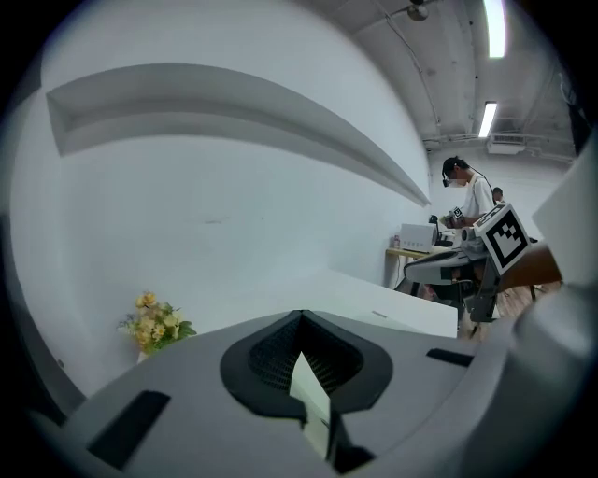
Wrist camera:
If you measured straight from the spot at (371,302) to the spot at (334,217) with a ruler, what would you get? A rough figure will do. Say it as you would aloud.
Four hundred sixty-six millimetres.

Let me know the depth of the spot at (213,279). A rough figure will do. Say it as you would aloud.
Four hundred twenty-nine millimetres.

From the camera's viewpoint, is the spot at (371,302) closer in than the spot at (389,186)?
Yes.

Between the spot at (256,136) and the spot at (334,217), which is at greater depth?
The spot at (334,217).

